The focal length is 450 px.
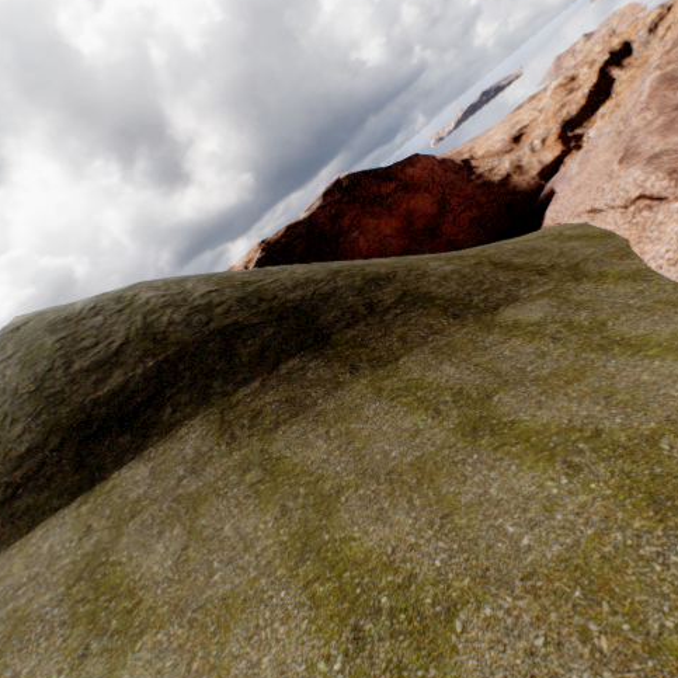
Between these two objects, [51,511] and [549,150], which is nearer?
[51,511]

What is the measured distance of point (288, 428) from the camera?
384 inches

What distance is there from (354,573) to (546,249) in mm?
12941

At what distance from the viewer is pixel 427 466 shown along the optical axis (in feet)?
22.6

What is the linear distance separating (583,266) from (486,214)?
17667 millimetres

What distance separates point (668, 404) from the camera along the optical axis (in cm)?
576

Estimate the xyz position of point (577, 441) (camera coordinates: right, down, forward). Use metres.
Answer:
(3.23, 1.37, 5.92)

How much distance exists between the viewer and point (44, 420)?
12.4m

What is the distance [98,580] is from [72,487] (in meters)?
3.68

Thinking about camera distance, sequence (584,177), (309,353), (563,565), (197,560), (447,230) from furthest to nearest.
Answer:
1. (447,230)
2. (584,177)
3. (309,353)
4. (197,560)
5. (563,565)

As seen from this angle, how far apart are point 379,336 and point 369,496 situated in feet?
18.1

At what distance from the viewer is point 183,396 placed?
11826 mm

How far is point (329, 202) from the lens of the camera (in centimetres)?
2723

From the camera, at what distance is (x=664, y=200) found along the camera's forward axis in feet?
39.8

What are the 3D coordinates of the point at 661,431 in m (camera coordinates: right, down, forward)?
(4.00, 1.14, 5.34)

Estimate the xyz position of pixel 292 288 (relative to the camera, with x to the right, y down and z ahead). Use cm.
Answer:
(-147, -171, 1487)

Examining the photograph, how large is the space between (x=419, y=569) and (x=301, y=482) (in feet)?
10.6

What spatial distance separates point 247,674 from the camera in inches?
191

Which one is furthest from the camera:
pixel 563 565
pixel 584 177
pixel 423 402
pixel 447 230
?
pixel 447 230

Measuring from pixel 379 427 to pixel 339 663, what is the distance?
4468mm

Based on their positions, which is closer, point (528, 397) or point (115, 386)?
point (528, 397)

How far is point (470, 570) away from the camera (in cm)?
478

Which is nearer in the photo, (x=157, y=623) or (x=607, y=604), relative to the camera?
(x=607, y=604)
